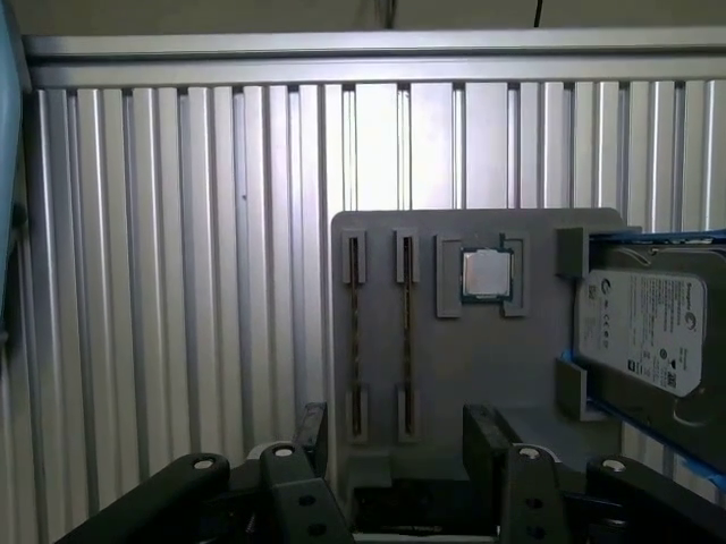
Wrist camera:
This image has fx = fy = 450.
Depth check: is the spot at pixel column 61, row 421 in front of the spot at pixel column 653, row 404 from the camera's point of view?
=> No.
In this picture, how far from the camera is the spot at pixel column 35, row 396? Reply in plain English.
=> The scene depth at the spot at pixel column 35, row 396 is 0.330 m.
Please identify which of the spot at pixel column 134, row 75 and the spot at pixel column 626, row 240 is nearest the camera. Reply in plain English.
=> Looking at the spot at pixel column 134, row 75 and the spot at pixel column 626, row 240, what sits nearer the lens is the spot at pixel column 626, row 240.
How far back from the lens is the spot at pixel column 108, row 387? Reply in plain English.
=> From the viewpoint of this photo, the spot at pixel column 108, row 387 is 0.327 m away.
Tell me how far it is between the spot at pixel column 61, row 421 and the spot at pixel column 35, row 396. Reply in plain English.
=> The estimated distance from the spot at pixel column 35, row 396 to the spot at pixel column 61, row 421 is 0.027 m.
